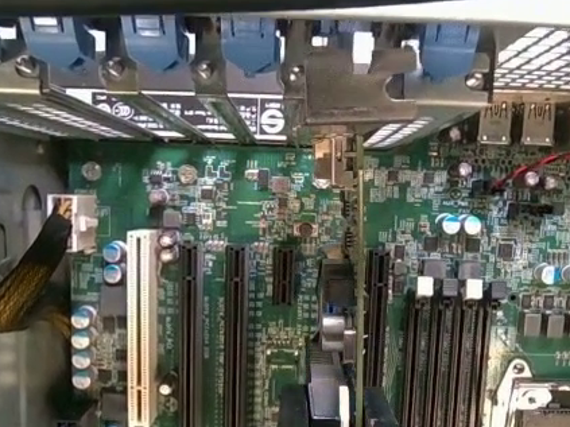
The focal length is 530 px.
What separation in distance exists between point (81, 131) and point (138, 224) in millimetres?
51

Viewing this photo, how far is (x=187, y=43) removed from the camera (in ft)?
0.390

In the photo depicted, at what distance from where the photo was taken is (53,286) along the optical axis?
22.5cm

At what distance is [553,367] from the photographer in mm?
233

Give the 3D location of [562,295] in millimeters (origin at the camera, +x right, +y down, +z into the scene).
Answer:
(125, 37, 233)

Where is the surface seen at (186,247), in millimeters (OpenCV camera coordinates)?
(-42, 14, 225)

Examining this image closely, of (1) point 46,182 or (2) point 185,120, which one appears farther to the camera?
(1) point 46,182

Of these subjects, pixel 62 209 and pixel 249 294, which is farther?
pixel 249 294

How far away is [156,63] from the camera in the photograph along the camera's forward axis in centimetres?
11.5

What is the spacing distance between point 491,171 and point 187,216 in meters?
0.134

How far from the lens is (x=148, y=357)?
8.78 inches

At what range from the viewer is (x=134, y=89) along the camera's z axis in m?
0.126

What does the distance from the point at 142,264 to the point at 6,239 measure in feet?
0.171

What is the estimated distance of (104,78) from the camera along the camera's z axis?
12.4 centimetres

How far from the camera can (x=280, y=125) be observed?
6.95 inches

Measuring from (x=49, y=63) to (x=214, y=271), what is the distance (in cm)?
13.3

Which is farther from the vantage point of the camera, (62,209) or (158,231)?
(158,231)

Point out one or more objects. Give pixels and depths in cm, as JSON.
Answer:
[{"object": "gpu", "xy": [329, 406], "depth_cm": 12.9}, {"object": "green board", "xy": [495, 244], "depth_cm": 23.3}]
